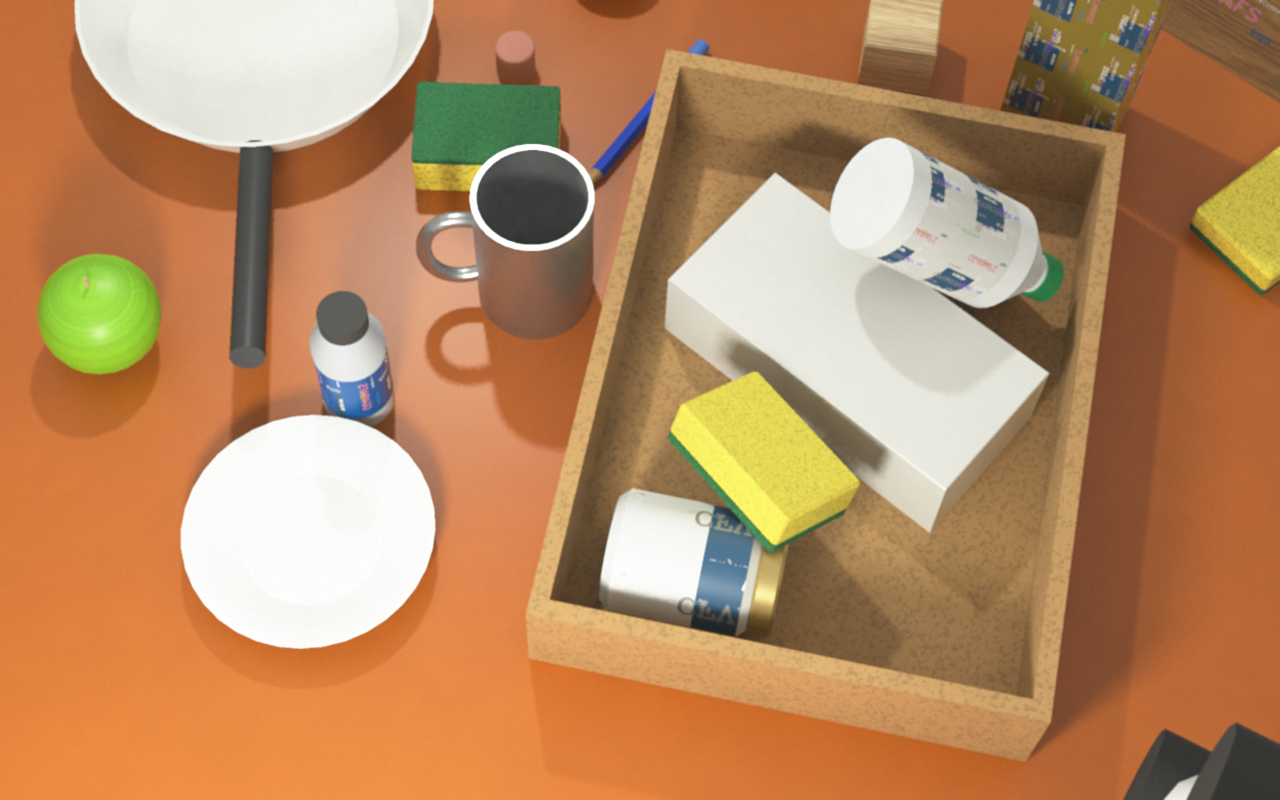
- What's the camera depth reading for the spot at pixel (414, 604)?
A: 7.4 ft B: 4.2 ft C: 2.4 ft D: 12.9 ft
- B: 4.2 ft
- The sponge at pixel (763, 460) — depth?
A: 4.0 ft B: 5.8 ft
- A: 4.0 ft
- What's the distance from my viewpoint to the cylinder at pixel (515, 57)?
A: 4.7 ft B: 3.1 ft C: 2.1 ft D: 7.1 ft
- A: 4.7 ft
